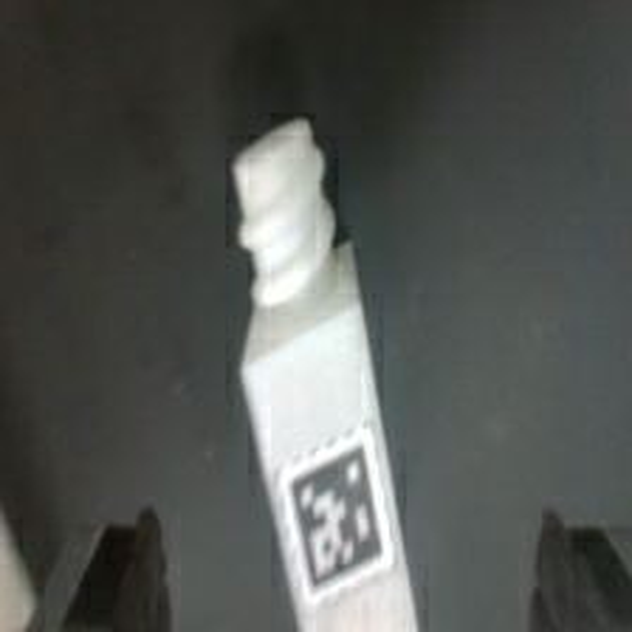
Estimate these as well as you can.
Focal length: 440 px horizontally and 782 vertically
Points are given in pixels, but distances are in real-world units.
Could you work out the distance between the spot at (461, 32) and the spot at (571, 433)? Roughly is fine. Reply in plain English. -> Somewhere around 8 centimetres.
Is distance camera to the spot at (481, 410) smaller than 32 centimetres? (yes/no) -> Yes.
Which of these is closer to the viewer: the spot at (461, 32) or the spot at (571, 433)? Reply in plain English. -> the spot at (461, 32)
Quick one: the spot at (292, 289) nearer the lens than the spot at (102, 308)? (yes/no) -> Yes.
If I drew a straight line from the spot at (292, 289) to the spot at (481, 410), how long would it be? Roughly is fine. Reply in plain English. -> The distance is about 7 centimetres.
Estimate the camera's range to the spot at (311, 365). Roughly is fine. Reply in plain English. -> Maybe 11 centimetres.
